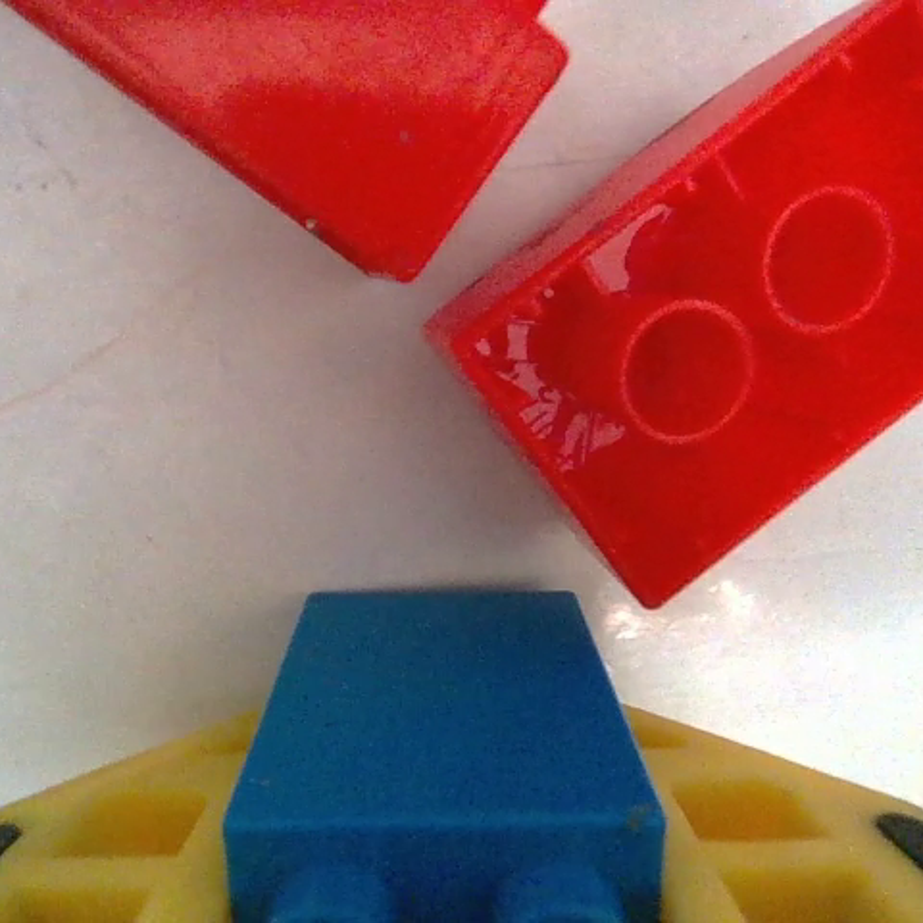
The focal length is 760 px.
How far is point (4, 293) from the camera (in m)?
0.076
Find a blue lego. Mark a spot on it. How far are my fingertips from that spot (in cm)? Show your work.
Where the fingertips would meet: pixel (444, 741), depth ≈ 9.4 cm
Blue lego: pixel (445, 768), depth ≈ 6.3 cm
Forward = object depth - fingertip depth = 6.3 - 9.4 = -3.1 cm
Right of the fingertips ≈ 0.0 cm
Down from the fingertips ≈ -0.9 cm
Straight-line distance = √(forward² + right² + down²) = √((-3.1)² + 0.0² + (-0.9)²) = 3.2 cm
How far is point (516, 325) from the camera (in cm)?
6.2
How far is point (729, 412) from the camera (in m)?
0.068
